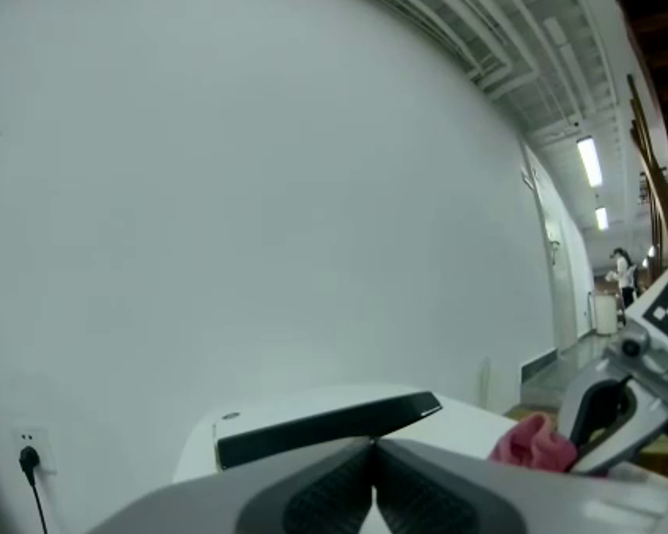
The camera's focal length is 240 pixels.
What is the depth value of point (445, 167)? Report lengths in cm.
91.0 centimeters
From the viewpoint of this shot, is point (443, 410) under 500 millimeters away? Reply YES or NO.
YES
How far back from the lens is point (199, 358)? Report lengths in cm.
36.9 centimeters
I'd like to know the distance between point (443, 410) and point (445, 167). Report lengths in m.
0.934 meters
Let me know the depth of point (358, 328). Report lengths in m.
0.527 meters
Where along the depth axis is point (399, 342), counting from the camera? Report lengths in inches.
22.6 inches
